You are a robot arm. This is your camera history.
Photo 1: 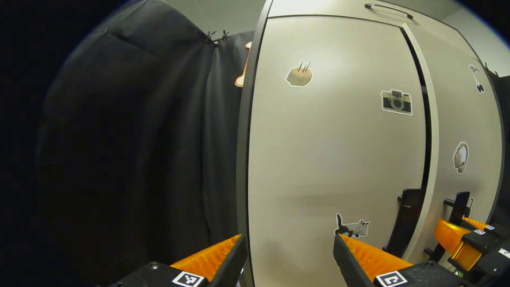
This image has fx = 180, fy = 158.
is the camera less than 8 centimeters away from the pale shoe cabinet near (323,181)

no

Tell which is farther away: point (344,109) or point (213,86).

point (213,86)

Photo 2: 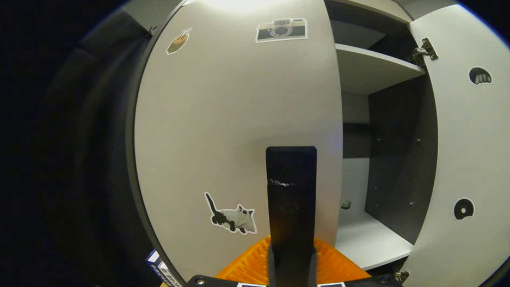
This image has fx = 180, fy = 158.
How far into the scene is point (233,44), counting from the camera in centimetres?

14.5 centimeters

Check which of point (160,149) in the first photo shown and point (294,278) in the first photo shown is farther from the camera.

point (160,149) in the first photo shown

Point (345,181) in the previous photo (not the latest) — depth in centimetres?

19.4 centimeters

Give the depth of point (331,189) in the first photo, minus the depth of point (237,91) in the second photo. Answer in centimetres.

5.8 centimeters

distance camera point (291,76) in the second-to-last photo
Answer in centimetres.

22.6 centimeters

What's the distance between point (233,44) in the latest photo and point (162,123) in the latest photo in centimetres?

10.8 centimeters

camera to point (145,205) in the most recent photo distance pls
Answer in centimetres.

16.2 centimeters

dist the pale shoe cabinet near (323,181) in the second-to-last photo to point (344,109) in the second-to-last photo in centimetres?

11.0 centimeters

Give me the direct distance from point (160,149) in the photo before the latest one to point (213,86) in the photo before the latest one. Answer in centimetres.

43.5 centimeters

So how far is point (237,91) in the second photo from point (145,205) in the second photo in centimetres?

17.0 centimeters

